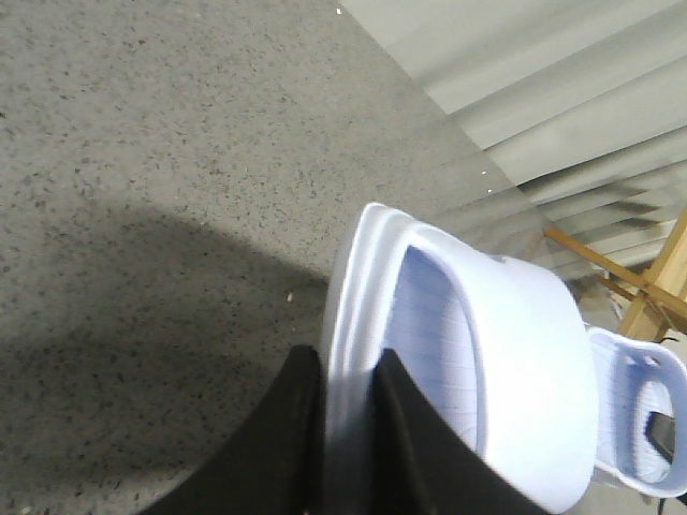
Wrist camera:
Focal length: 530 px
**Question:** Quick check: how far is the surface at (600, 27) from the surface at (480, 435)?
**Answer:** I get 567mm.

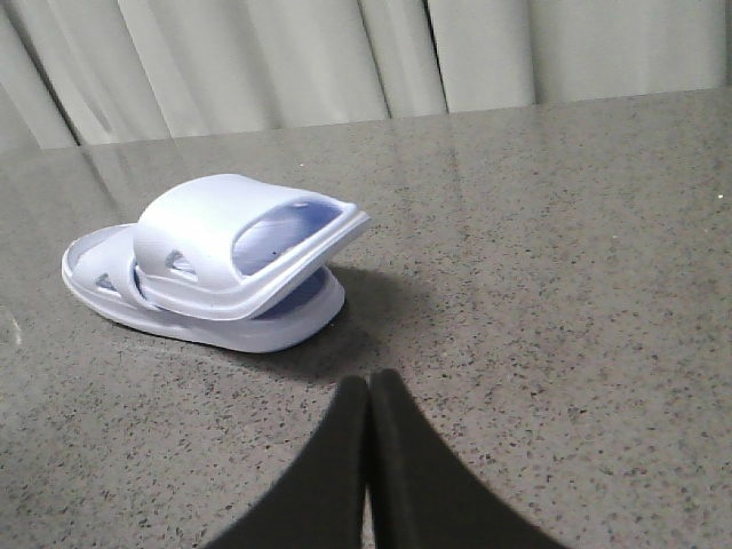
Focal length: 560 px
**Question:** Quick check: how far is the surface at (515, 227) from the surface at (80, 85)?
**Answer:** I get 803mm.

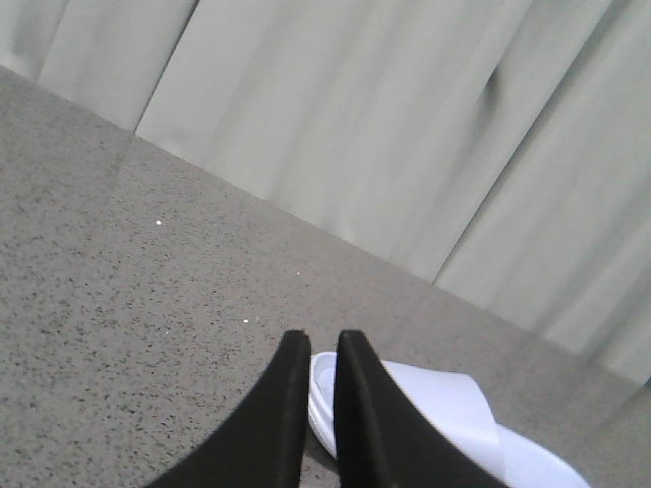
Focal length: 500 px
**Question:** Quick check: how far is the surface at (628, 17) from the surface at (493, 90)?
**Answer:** I get 169mm.

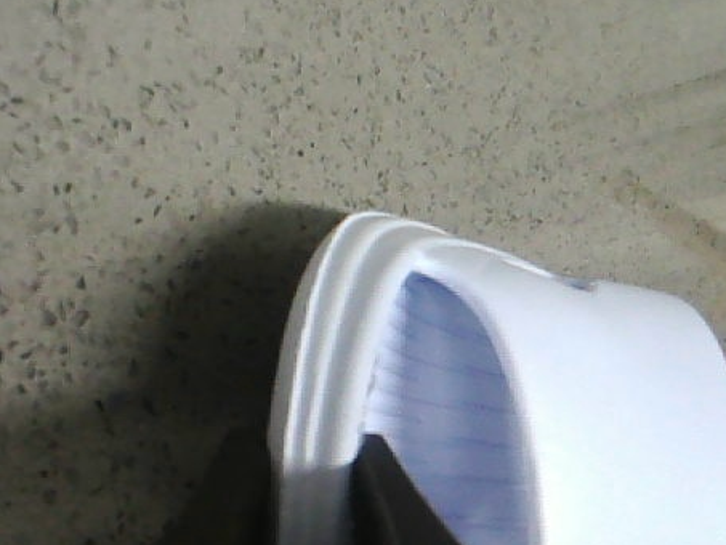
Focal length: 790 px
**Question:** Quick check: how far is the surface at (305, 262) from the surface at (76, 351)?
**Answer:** I get 62mm.

